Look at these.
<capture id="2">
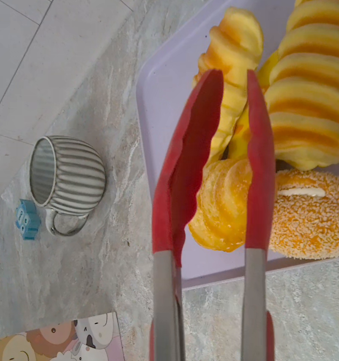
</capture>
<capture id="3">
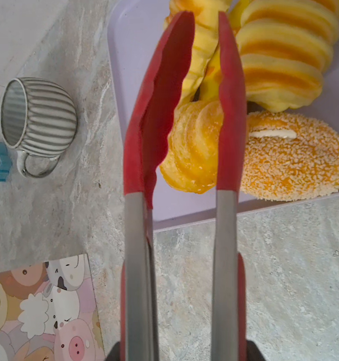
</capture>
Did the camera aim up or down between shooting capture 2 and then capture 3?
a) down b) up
a

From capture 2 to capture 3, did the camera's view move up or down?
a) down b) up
a

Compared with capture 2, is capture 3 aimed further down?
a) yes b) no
a

